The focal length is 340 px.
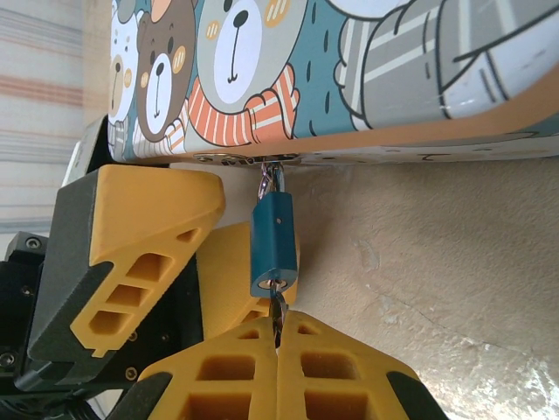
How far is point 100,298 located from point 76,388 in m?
0.05

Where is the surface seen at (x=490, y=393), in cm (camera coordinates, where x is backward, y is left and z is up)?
(-10.6, -6.6, -5.8)

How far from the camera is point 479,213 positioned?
0.11 meters

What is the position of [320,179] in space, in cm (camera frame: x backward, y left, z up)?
(-16.0, -2.0, 1.3)

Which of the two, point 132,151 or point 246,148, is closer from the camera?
point 246,148

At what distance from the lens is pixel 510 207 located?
0.10m

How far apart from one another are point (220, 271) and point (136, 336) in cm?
4.3

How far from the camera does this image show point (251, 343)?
0.248 feet

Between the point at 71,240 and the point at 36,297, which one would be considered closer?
the point at 71,240

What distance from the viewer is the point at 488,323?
0.11 meters

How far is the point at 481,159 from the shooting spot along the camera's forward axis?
10.3cm

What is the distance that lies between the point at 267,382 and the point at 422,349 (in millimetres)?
85

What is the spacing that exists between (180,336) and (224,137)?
0.11 meters

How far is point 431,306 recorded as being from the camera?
0.12 meters

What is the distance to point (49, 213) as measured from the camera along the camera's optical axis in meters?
0.59

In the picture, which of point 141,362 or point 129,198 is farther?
point 141,362

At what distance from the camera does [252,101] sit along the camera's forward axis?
0.07 meters

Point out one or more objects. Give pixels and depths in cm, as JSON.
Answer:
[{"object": "key", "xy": [278, 307], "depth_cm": 9.3}, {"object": "small teal padlock", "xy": [272, 245], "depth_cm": 9.2}]
